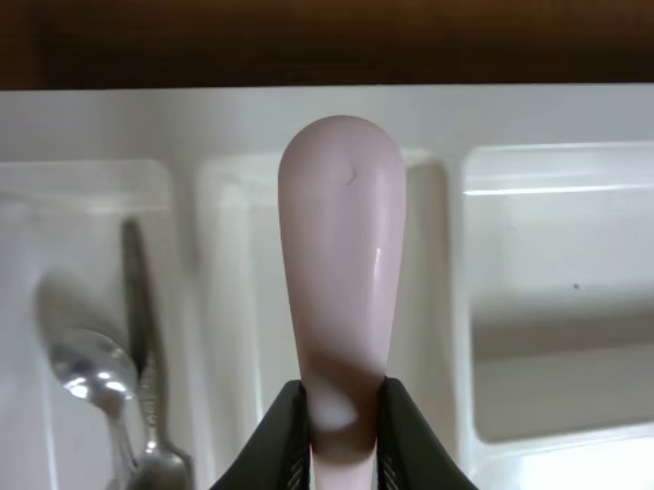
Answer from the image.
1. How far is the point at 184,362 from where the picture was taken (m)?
0.178 m
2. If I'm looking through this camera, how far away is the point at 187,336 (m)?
0.178 m
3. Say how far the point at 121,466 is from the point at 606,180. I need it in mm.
233 mm
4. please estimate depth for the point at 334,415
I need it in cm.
8.6 cm
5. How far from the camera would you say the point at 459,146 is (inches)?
5.0 in
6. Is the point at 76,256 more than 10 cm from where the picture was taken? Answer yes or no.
Yes
